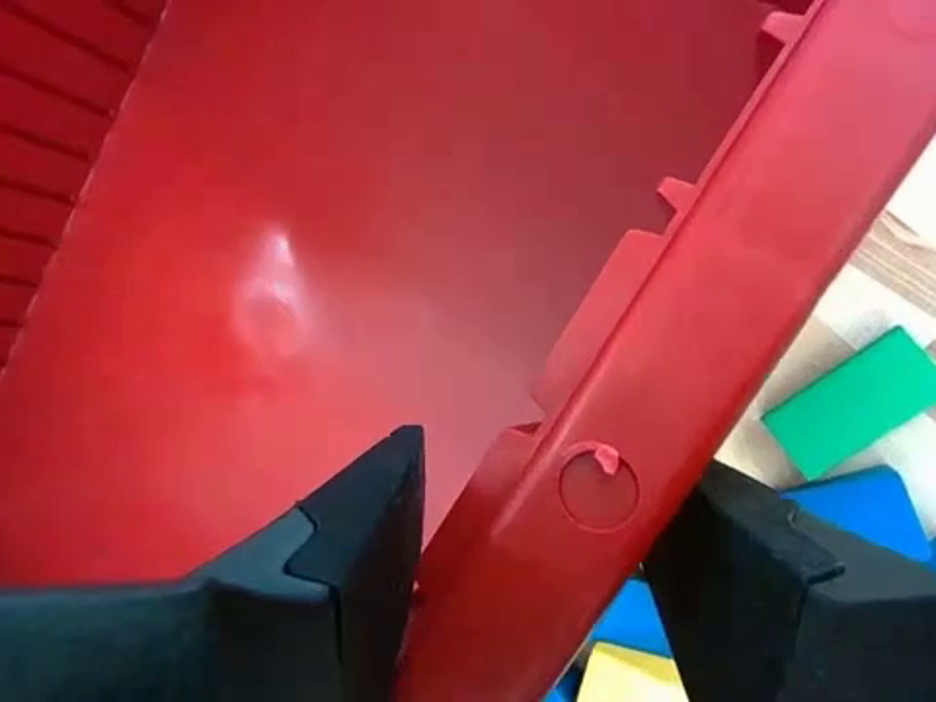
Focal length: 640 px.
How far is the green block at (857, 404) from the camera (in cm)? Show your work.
Physical size ≈ 5.9 cm
Edges: (786, 452), (928, 357)
Size in pixels = √((928 − 786)² + (452 − 357)²) = 171 px
Depth = focal length × physical size ÷ size in pixels = 640 × 5.9 ÷ 171 = 22.1 cm
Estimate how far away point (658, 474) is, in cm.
7.4
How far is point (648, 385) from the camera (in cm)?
7.4
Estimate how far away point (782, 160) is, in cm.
7.0
